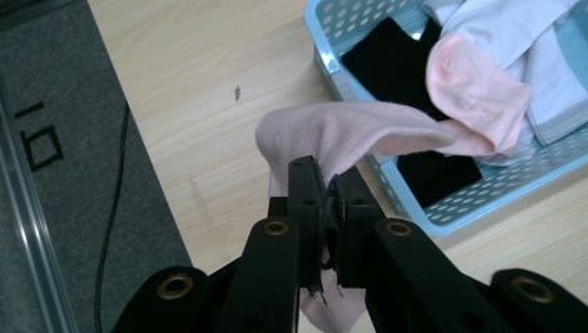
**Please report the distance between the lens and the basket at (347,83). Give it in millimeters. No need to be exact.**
About 234mm from the camera.

